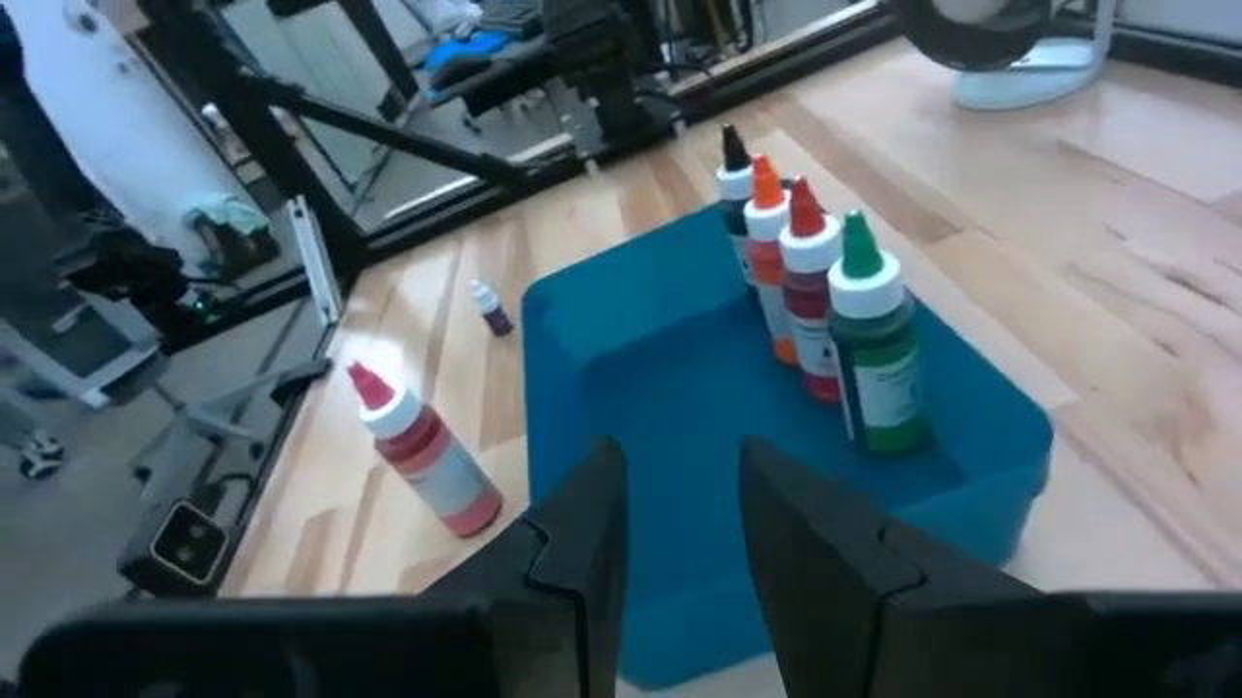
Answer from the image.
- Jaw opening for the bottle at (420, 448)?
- Approx. 3.2 cm
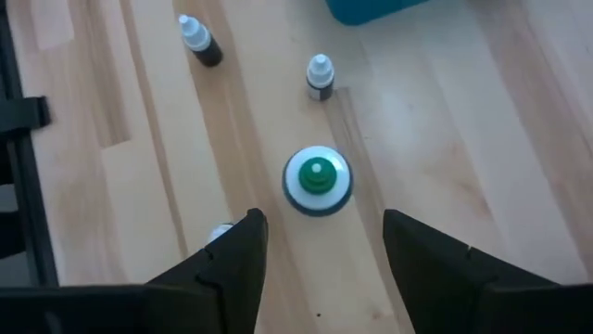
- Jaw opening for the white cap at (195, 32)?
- Approx. 1.6 cm
